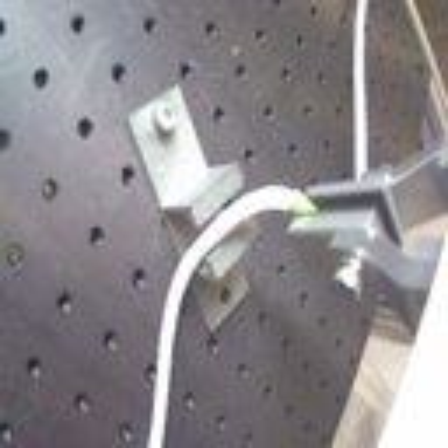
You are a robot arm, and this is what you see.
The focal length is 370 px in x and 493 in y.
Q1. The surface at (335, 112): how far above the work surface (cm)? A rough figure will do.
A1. 0

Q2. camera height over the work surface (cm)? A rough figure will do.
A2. 15

